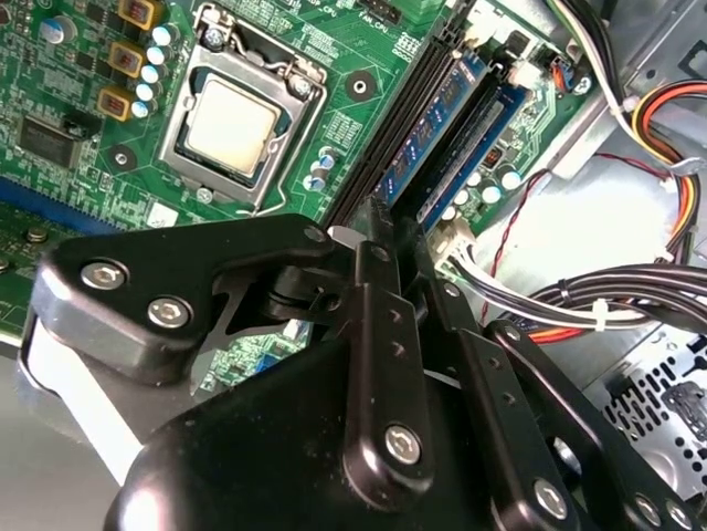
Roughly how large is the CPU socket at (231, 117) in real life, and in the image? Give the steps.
Actual span ≈ 6.9 cm
Edges: (197, 187), (271, 37)
Span in pixels = √((271 − 197)² + (187 − 37)²) = 167 px
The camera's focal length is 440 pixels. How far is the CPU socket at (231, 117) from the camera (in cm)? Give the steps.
Distance from the camera = focal length × actual span ÷ span in pixels = 440 × 6.9 ÷ 167 = 18.2 cm
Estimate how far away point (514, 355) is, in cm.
11.5
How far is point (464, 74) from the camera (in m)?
0.146
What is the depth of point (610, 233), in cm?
22.1
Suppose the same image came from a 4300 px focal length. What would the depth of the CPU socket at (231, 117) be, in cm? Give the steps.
Distance from the camera = focal length × actual span ÷ span in pixels = 4300 × 6.9 ÷ 167 = 177.7 cm
